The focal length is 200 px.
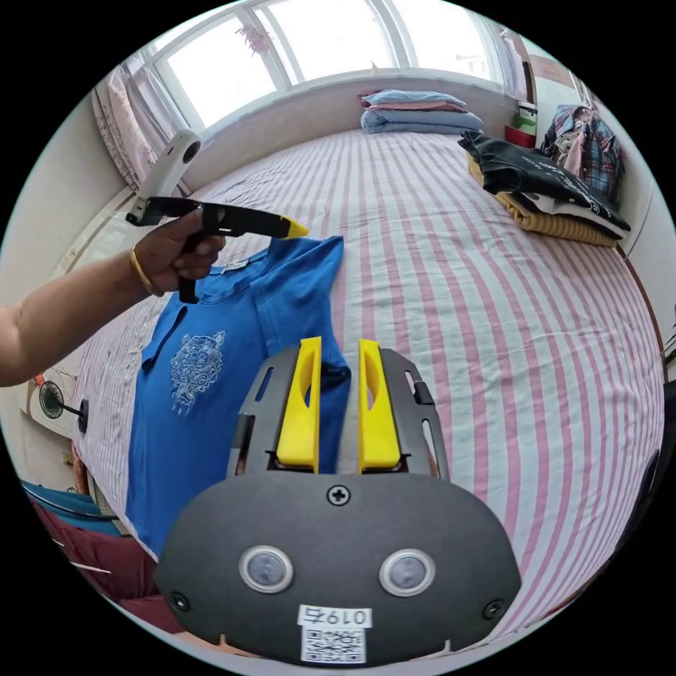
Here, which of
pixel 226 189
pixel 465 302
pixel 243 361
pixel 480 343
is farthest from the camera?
pixel 226 189

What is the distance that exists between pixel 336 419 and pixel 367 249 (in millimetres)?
226

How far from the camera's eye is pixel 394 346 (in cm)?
19.2

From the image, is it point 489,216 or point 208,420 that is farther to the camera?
point 489,216

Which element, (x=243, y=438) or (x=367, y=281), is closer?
(x=243, y=438)

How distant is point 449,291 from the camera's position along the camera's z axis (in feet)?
0.650

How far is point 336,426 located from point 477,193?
1.536 ft

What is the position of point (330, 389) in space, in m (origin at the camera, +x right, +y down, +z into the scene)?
(-0.010, 0.044, 0.183)

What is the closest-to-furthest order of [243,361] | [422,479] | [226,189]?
[422,479] → [243,361] → [226,189]

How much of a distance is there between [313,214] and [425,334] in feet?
1.061

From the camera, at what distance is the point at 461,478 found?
0.403 ft

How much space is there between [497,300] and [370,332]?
15.1cm

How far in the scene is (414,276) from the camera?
220 millimetres

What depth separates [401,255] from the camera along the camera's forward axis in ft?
0.789

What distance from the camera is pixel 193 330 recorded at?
0.283 metres

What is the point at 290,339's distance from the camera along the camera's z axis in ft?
0.725

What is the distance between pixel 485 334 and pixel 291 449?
0.655 feet

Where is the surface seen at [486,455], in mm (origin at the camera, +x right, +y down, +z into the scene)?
(126, 97, 124)

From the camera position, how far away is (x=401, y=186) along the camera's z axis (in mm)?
323

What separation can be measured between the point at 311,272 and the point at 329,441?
211 mm

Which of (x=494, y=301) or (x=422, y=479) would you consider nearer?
(x=422, y=479)

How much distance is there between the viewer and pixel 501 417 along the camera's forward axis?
0.439 feet

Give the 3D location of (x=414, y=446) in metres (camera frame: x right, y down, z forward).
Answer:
(0.026, 0.037, 0.061)
